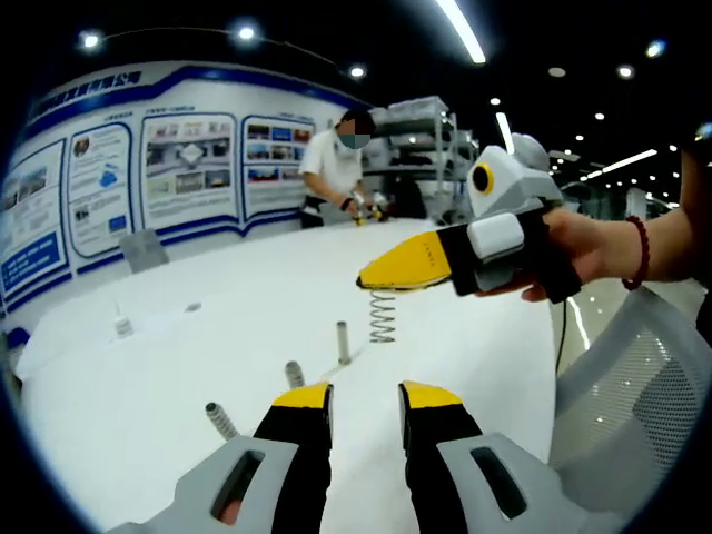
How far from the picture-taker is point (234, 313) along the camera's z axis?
1.291 feet

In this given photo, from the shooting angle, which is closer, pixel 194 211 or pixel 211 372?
pixel 211 372

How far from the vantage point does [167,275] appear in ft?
1.99

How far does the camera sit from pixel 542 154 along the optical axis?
136 millimetres

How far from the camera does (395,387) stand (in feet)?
0.78

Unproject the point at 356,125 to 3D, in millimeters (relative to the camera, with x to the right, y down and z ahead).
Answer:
(-27, -888, 1224)

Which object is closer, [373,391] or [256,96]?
[373,391]

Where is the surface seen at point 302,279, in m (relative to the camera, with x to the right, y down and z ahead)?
(-0.142, 0.017, 0.557)

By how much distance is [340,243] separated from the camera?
0.95 meters

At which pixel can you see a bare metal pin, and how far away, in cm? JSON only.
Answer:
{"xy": [343, 342], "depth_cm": 26.6}

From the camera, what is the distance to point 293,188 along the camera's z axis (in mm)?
2469

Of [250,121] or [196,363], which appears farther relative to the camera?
[250,121]

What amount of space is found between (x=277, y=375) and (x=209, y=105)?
241.0 cm

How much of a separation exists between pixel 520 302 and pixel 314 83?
3.16 meters

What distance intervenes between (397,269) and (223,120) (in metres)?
2.42

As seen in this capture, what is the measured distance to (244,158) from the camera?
74.98 inches

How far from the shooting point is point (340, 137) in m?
1.31

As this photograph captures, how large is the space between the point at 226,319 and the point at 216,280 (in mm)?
246
